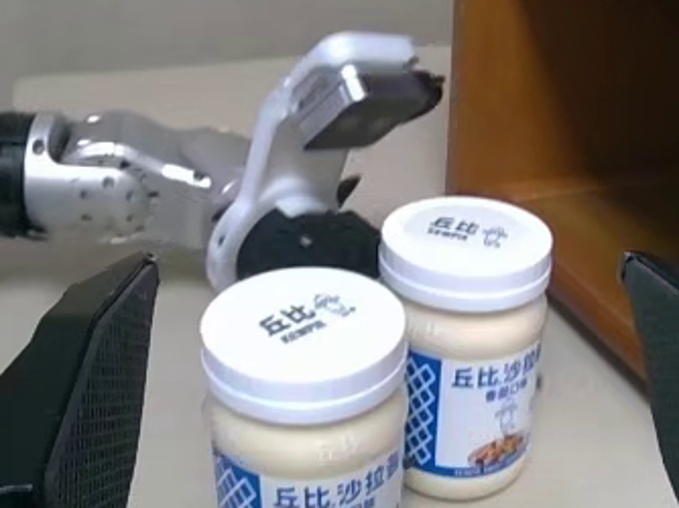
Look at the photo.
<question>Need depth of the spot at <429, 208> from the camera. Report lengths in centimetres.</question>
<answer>26.8</answer>
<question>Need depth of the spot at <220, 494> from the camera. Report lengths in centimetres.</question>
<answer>22.0</answer>
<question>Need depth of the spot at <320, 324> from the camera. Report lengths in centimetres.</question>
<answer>21.2</answer>
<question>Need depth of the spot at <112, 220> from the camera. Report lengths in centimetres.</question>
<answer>34.2</answer>
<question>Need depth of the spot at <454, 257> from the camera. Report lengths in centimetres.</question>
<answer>24.2</answer>
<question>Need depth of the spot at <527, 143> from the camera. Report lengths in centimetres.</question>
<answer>41.9</answer>
